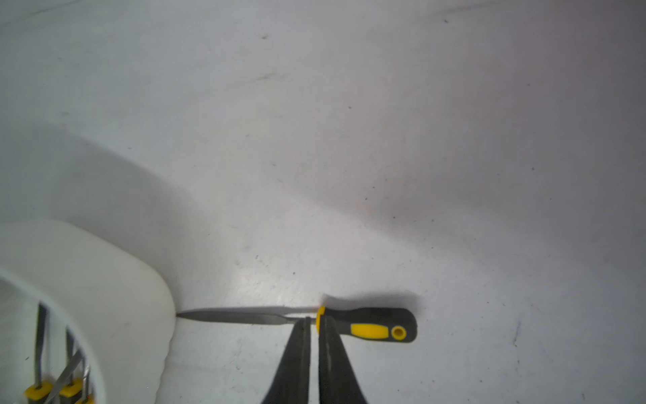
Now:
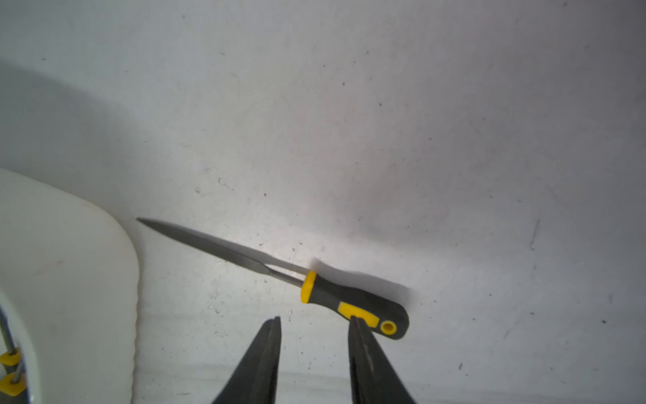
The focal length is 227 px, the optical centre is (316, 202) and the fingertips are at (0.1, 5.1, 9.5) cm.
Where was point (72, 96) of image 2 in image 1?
[147, 177]
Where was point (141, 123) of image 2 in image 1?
[199, 204]
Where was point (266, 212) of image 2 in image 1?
[293, 288]
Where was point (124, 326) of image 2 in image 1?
[154, 376]
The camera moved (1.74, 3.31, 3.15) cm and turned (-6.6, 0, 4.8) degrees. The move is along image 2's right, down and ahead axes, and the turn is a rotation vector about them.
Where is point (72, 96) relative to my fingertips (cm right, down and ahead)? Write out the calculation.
Same point in image 1: (147, 177)
Lens distortion: small
Without the rotation = (147, 177) rotated by (6.6, 0, -4.8) degrees = (142, 165)
Parallax in x = 142 − 72 = 70 px
Pixels from centre = 142 − 316 = -174 px
Depth = (focal length × move right − pixels from centre × move ahead) / parallax = (227 × 1.74 − (-174) × 3.15) / 70 = (394.98 − (-548.1)) / 70 = 943.08 / 70 = 13.5 cm
Right of the camera ≈ -14.6 cm
Down from the camera ≈ -5.9 cm
Offset = (right, down, depth) − fingertips = (-14.6, -5.9, 13.5) − (0.1, 5.1, 9.5) = (-14.7, -11.0, 4.0) cm
Would the fingertips close on that exact spot? no
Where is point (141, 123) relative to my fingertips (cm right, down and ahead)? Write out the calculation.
Same point in image 1: (199, 204)
Lens distortion: small
Without the rotation = (199, 204) rotated by (6.6, 0, -4.8) degrees = (198, 188)
Parallax in y = 188 − 123 = 65 px
Pixels from centre = 188 − 202 = -14 px
Depth = (focal length × move down − pixels from centre × move ahead) / parallax = (227 × 3.31 − (-14) × 3.15) / 65 = (751.37 − (-44.1)) / 65 = 795.47 / 65 = 12.2 cm
Right of the camera ≈ -9.4 cm
Down from the camera ≈ -4.0 cm
Offset = (right, down, depth) − fingertips = (-9.4, -4.0, 12.2) − (0.1, 5.1, 9.5) = (-9.5, -9.1, 2.7) cm
Would the fingertips close on that exact spot? no
